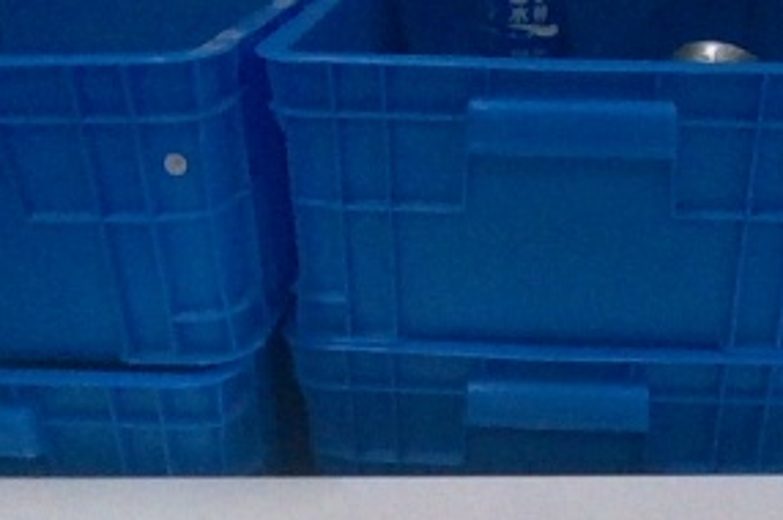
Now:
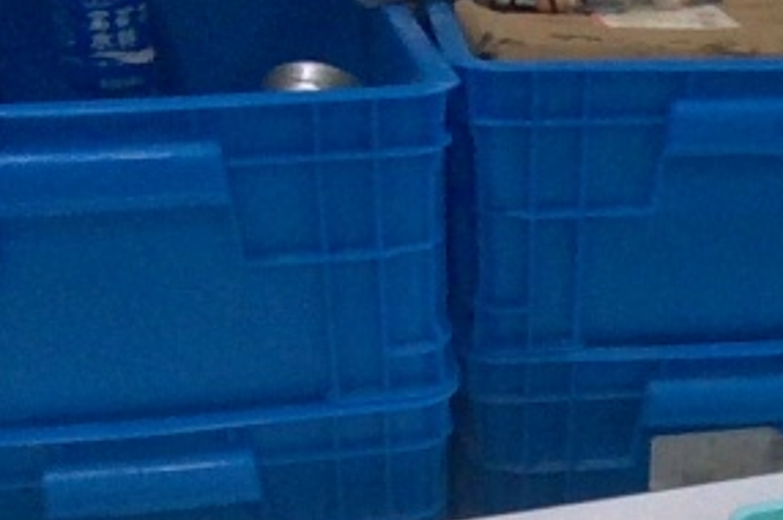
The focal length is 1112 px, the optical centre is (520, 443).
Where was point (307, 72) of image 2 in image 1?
[710, 51]
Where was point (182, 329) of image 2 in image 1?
[608, 269]
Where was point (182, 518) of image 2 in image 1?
[574, 441]
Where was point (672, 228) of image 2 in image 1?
out of view
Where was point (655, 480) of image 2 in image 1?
out of view
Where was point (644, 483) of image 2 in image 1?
out of view
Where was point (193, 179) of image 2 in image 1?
[651, 133]
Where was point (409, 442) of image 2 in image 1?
out of view
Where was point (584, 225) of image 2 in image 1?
out of view
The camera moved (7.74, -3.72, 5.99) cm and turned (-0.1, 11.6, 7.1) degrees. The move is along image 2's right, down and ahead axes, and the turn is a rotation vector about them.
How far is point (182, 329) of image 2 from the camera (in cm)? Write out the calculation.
In image 1: (608, 269)
Lens distortion: small
With the camera's turn undone = (608, 269) rotated by (0.1, -11.6, -7.1) degrees = (360, 270)
Parallax in x = 360 - 182 = 178 px
Pixels from centre = 360 - 520 = -160 px
Depth = (focal length * move right - pixels from centre * move ahead) / parallax = (1112 * 7.74 - (-160) * 5.99) / 178 = (8606.88 - (-958.4)) / 178 = 9565.28 / 178 = 53.7 cm
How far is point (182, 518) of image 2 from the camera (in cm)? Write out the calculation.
In image 1: (574, 441)
Lens distortion: small
With the camera's turn undone = (574, 441) rotated by (0.1, -11.6, -7.1) degrees = (347, 446)
Parallax in x = 347 - 182 = 165 px
Pixels from centre = 347 - 520 = -173 px
Depth = (focal length * move right - pixels from centre * move ahead) / parallax = (1112 * 7.74 - (-173) * 5.99) / 165 = (8606.88 - (-1036.27)) / 165 = 9643.15 / 165 = 58.4 cm
